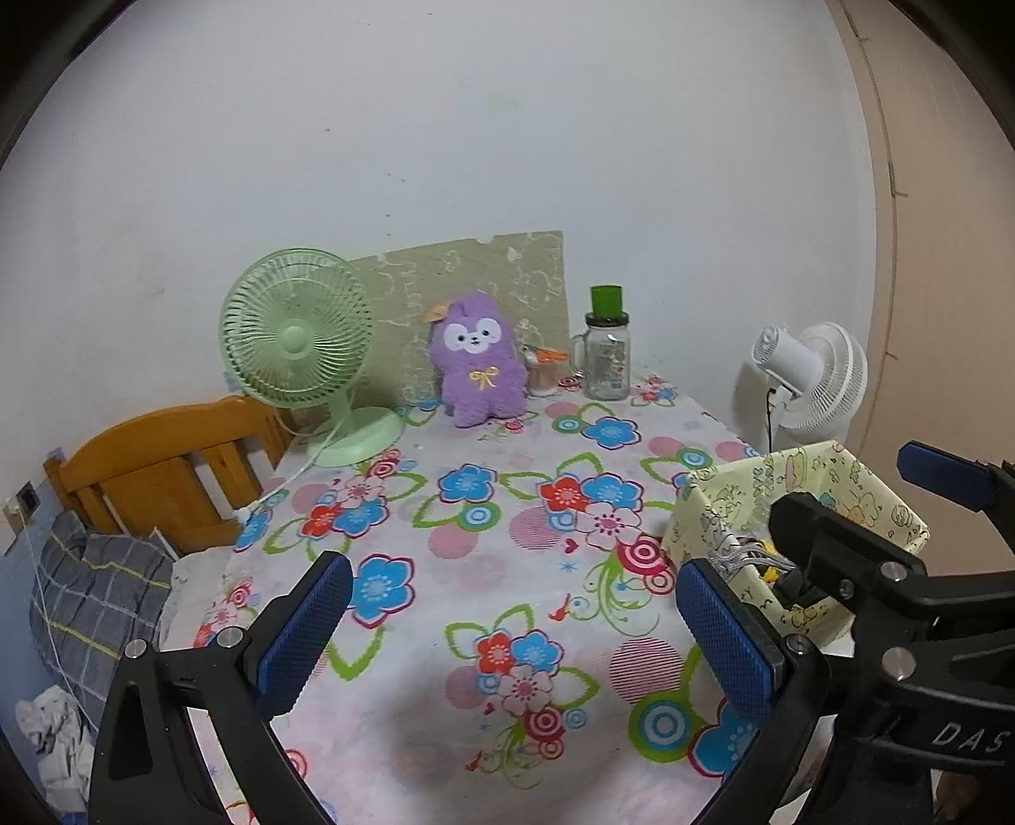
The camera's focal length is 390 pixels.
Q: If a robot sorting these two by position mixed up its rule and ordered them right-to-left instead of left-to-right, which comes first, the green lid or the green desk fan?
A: the green lid
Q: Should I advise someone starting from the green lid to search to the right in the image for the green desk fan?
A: no
